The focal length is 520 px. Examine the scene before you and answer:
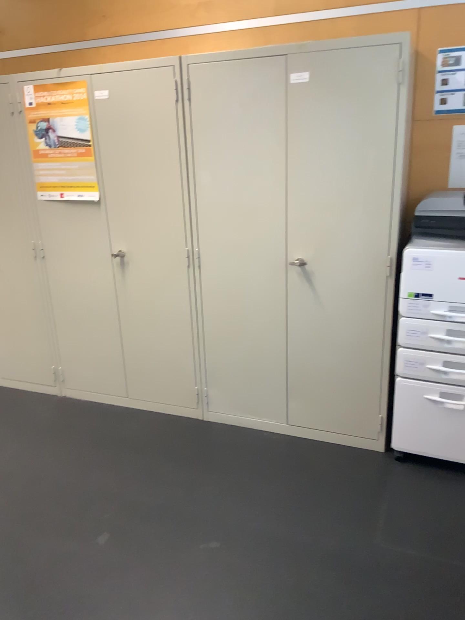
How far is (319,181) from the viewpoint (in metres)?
2.31

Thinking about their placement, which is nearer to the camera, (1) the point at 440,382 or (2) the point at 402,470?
(1) the point at 440,382

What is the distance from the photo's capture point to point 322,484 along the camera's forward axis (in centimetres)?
235

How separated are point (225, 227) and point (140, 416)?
124 cm

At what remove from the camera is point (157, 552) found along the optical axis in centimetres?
199

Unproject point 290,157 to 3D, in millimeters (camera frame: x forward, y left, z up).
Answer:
(2326, -267, 658)

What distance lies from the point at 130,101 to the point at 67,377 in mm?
1712

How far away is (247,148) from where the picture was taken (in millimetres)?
2389

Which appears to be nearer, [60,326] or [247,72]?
[247,72]

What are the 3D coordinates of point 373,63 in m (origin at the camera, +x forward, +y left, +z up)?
(2.10, -0.58, 0.98)

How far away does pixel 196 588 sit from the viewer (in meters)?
1.83

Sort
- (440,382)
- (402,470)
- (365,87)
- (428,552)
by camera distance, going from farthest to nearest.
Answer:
(402,470)
(440,382)
(365,87)
(428,552)

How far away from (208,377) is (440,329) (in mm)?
1249

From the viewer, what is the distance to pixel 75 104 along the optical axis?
2646 millimetres

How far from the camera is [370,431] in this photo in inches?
102

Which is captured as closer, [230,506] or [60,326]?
[230,506]

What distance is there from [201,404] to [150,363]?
38 centimetres

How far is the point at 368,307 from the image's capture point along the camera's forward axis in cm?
239

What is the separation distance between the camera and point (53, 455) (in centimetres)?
265

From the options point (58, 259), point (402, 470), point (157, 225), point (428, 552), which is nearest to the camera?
point (428, 552)

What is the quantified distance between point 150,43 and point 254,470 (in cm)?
239

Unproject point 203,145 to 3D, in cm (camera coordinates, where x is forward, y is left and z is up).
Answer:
(246, 13, 75)

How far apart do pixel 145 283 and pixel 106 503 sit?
1.14 m
